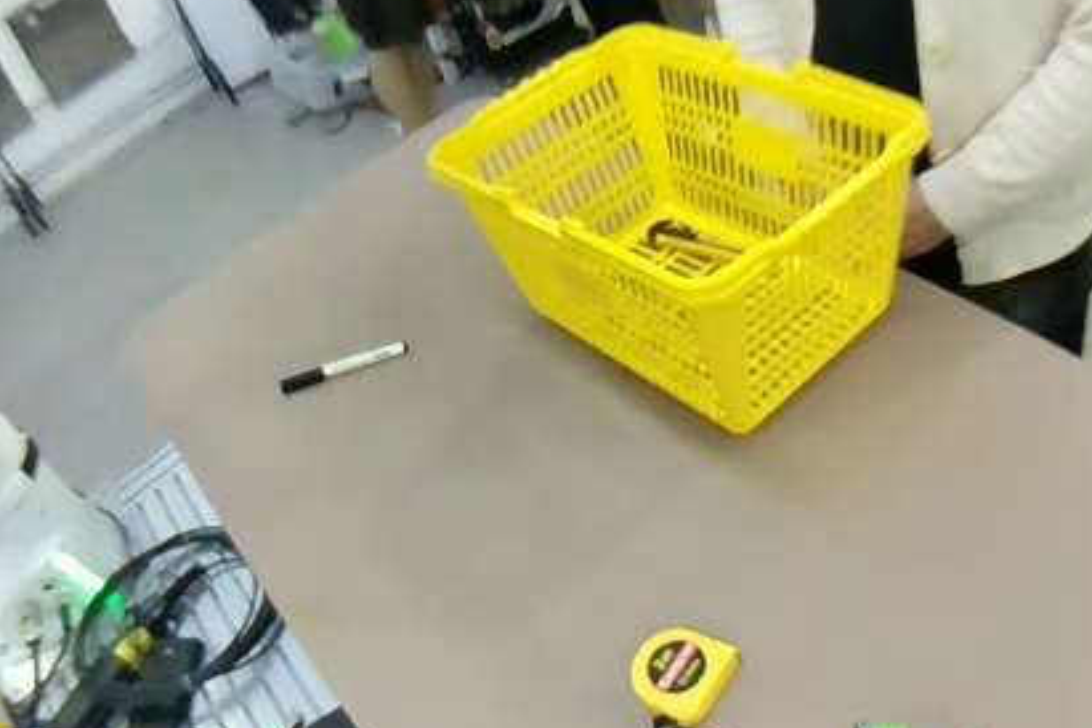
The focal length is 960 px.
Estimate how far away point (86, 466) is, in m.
2.506
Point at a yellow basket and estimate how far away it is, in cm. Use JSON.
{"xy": [692, 205], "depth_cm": 92.9}
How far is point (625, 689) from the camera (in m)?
0.630
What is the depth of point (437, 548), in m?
0.756
